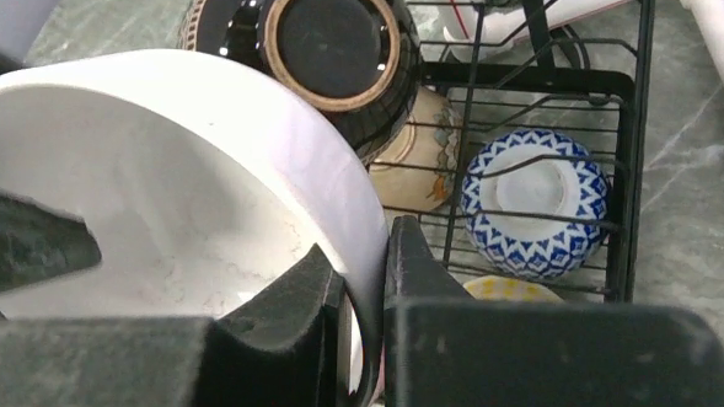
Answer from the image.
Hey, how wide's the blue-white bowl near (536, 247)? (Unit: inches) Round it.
4 in
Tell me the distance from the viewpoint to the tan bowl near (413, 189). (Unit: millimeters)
408 mm
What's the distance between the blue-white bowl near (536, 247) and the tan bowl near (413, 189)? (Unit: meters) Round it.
0.10 m
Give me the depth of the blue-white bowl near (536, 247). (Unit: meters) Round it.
0.37 m
